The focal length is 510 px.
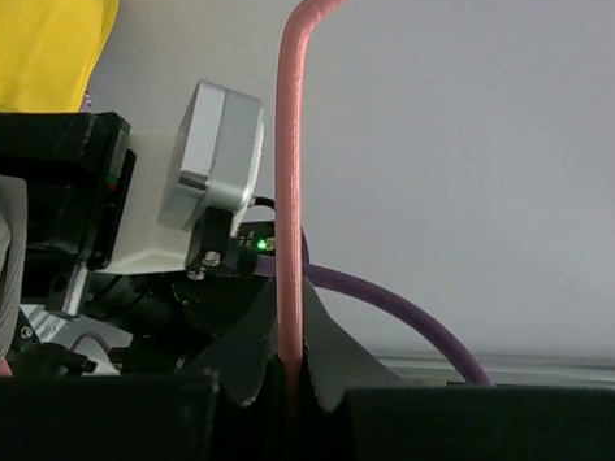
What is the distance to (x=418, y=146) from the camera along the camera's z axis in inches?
24.09

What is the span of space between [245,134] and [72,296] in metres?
0.084

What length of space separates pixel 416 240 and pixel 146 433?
0.674m

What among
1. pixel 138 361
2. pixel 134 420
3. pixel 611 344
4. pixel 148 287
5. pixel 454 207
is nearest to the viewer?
pixel 134 420

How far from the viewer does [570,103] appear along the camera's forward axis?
21.86 inches

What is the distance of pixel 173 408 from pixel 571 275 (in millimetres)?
735

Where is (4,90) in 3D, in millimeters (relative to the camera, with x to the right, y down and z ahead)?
(-281, -130, 452)

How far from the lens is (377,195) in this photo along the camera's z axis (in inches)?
25.93

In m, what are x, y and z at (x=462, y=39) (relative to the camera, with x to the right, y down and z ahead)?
(0.163, -0.202, 0.538)

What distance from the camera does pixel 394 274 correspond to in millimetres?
725

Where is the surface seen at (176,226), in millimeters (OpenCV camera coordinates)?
(-47, -1, 178)

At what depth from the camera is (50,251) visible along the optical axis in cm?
16.9

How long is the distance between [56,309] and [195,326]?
0.091 metres

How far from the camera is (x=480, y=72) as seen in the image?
55.3cm

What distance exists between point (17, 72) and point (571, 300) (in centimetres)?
71.5

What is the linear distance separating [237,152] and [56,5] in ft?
1.380

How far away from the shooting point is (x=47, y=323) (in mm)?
606

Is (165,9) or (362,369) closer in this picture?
(362,369)

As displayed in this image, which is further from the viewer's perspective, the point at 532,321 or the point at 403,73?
the point at 532,321

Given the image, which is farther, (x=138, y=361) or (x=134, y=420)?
(x=138, y=361)

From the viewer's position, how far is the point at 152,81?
0.623 m

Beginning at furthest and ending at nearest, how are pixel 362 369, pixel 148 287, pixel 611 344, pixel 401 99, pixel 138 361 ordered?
pixel 611 344
pixel 401 99
pixel 138 361
pixel 148 287
pixel 362 369

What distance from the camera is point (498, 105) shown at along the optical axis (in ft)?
1.869
